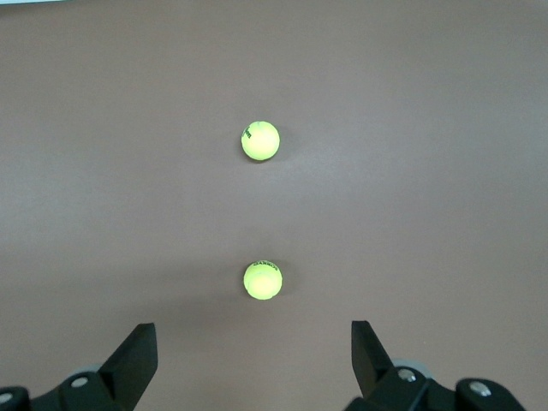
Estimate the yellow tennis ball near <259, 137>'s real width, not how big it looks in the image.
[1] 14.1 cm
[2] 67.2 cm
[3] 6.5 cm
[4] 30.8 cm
[3]
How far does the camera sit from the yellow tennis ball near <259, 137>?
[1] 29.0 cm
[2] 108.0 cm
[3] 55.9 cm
[3]
